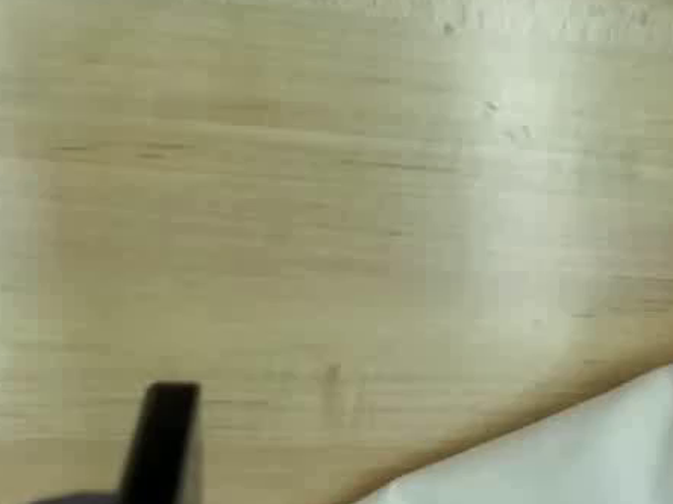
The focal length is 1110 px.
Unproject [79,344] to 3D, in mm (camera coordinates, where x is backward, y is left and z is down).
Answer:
(-324, 76, 27)

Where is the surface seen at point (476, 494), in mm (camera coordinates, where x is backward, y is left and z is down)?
(-337, -43, 74)

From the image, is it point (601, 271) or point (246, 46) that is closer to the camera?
point (246, 46)

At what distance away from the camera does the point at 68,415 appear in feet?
1.070

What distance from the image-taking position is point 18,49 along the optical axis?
1.013 ft

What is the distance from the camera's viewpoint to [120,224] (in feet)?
1.057

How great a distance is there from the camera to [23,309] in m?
0.319

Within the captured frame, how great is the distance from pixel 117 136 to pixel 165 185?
0.019 metres

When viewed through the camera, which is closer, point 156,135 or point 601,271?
point 156,135

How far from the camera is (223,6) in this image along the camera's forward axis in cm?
32.0

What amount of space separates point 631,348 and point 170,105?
0.169 meters

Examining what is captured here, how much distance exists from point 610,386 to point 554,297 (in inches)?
1.47

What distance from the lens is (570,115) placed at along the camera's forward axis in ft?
1.151

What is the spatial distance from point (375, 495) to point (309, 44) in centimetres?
13.8

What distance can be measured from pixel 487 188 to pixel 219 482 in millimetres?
123

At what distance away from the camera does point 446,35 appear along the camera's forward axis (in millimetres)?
337

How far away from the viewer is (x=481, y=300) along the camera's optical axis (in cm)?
35.2

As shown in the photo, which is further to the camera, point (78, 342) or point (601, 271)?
point (601, 271)

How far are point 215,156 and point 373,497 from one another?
115 mm

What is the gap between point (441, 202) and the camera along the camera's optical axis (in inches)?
13.57

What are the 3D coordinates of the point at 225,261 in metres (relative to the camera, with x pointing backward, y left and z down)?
(-0.331, 0.033, 0.003)
